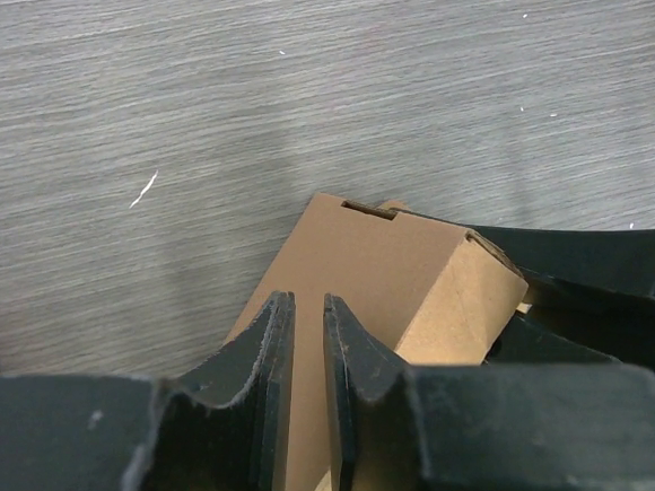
Input: Let me know the depth of point (x=259, y=485). Give it in cm. No need to be exact. Reply in plain English.
Output: Point (x=259, y=485) sits about 7 centimeters away.
Input: Is it the case that point (x=93, y=37) lies farther from the camera than point (x=640, y=68)? Reply YES or NO.
Output: NO
Input: Say which is nearer to the lens: point (x=25, y=27) or point (x=323, y=395). Reply in plain English.
Output: Pretty sure it's point (x=323, y=395).
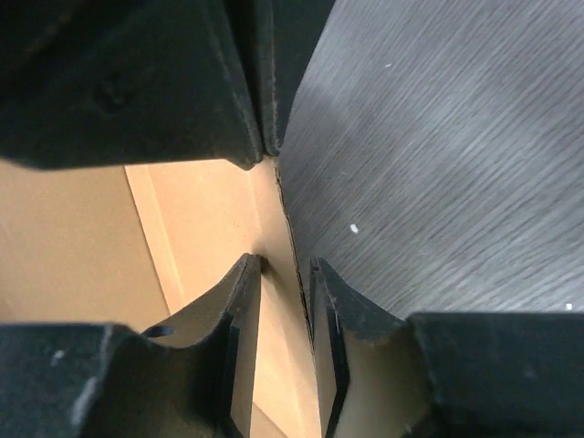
Input: Let me know the depth of point (x=168, y=224). Give it in cm. No need to be exact. Reply in plain English.
Output: Point (x=168, y=224) sits about 22 centimeters away.
Input: Is it the case that point (x=364, y=325) lies farther from the camera than point (x=449, y=36)? Reply YES or NO.
Output: NO
Input: Say which is nearer to the lens: point (x=482, y=119) or point (x=373, y=91). Reply in plain English.
Output: Pretty sure it's point (x=482, y=119).
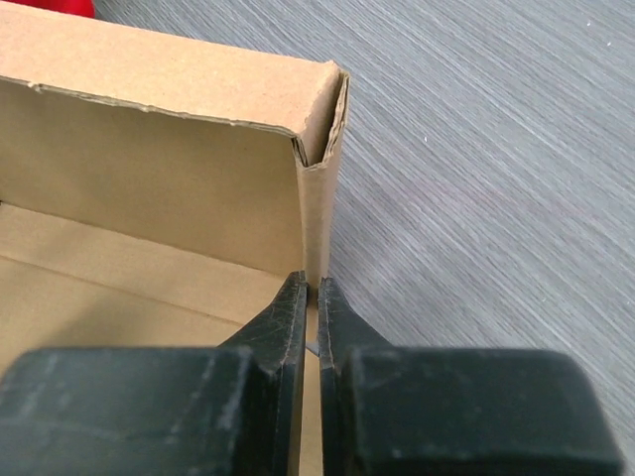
Input: Let me know the depth of point (x=420, y=191). Give it in cm. No need to be exact. Reply in plain English.
Output: Point (x=420, y=191) sits about 22 centimeters away.
Input: Is it the case that point (x=172, y=62) lies farther from the camera than point (x=492, y=72)? Reply YES or NO.
Output: NO
Input: Say which is nearer to the lens: point (x=82, y=340) or point (x=430, y=176). Reply in plain English.
Output: Pretty sure it's point (x=82, y=340).
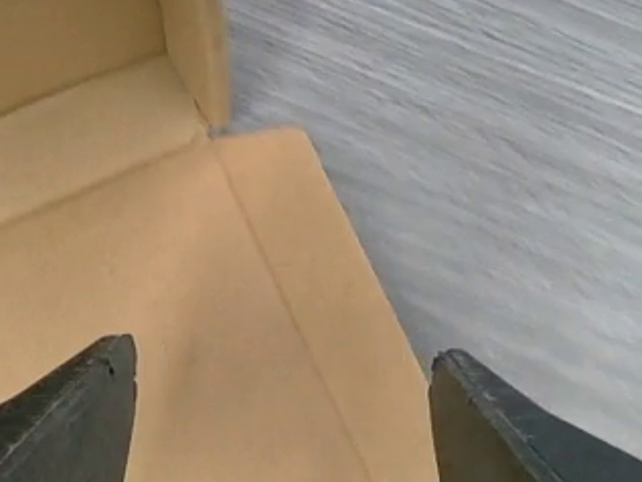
Input: Let me know the depth of point (x=345, y=88). Give it in cm. No need to be exact. Reply in plain English.
Output: Point (x=345, y=88) sits about 25 centimeters away.
Input: Is it the case that point (x=476, y=434) lies farther from the camera than point (x=383, y=395)? Reply YES or NO.
Output: NO
Input: Say which is nearer to the lens: point (x=549, y=292) or point (x=49, y=448). Reply in plain English.
Output: Pretty sure it's point (x=49, y=448).
